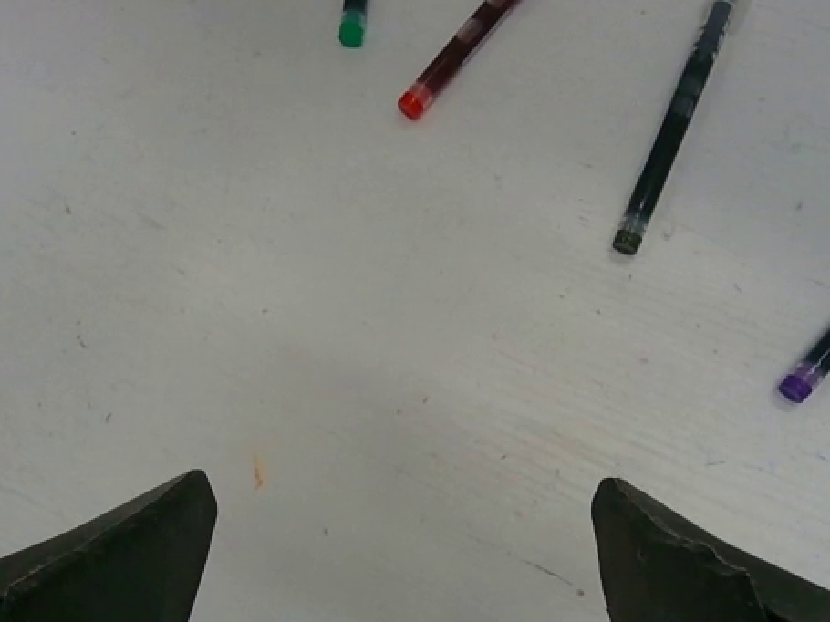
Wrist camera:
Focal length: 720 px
Query: need to line the fingers up with the red pen at (473, 41), which way, left or right? Answer in a sentence.
Result: It's right for the red pen at (473, 41).
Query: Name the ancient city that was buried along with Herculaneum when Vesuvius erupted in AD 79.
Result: Pompeii
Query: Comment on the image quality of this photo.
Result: Dim, slightly soft and grainy
Query: I need to line up with the green-tipped pen at (358, 8). How far sideways? Tell me briefly.
Result: Looks like 0.9 in to the left.
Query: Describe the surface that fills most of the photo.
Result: It is a pale, whitish flat surface with scuffs, specks and small coloured marks.
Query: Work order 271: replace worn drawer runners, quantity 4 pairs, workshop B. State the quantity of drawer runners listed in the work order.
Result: The work order lists 4 pairs of drawer runners.
Query: Must the jaws be moved left so they line up with the black pen at (675, 115)? Write 1 for yes and 0 for no.
Result: 0
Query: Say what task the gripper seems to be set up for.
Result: Probably picking up or sorting pens
